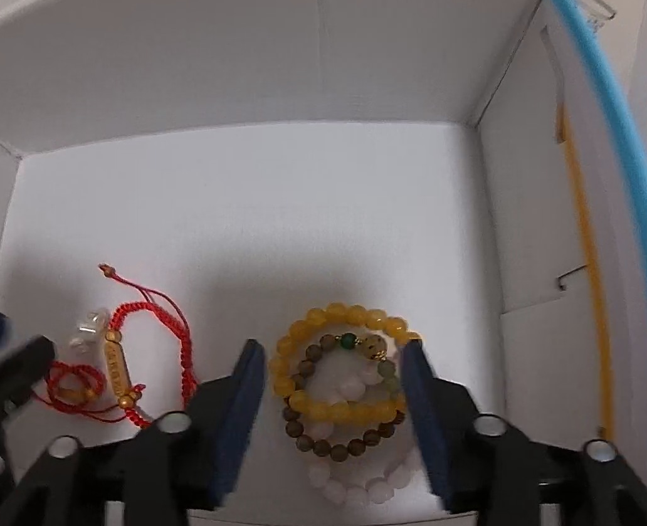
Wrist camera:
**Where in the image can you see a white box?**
227,55

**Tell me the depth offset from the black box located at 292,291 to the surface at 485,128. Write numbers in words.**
Black box not visible.

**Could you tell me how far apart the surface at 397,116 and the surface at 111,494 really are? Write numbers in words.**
Twenty-two centimetres.

